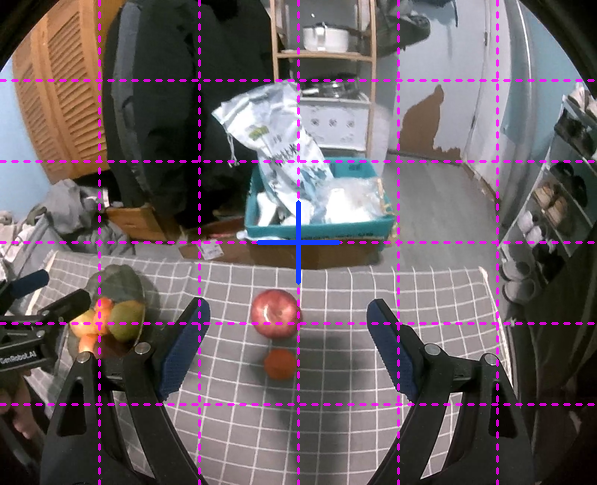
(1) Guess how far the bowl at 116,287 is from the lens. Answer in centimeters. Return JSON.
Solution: {"result_cm": 38.6}
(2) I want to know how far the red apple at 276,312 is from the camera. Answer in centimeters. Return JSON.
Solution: {"result_cm": 29.7}
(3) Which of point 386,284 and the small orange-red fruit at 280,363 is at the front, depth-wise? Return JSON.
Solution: {"result": "small orange-red fruit at 280,363"}
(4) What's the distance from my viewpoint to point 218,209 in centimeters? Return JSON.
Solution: {"result_cm": 91.5}
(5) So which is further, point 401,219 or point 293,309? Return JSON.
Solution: {"result": "point 401,219"}
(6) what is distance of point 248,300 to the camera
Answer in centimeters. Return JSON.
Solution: {"result_cm": 36.6}
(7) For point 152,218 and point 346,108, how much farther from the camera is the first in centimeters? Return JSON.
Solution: {"result_cm": 24.3}
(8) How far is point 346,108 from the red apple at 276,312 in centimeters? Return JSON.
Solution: {"result_cm": 58.0}
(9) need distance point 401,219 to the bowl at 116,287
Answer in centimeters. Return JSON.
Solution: {"result_cm": 111.8}
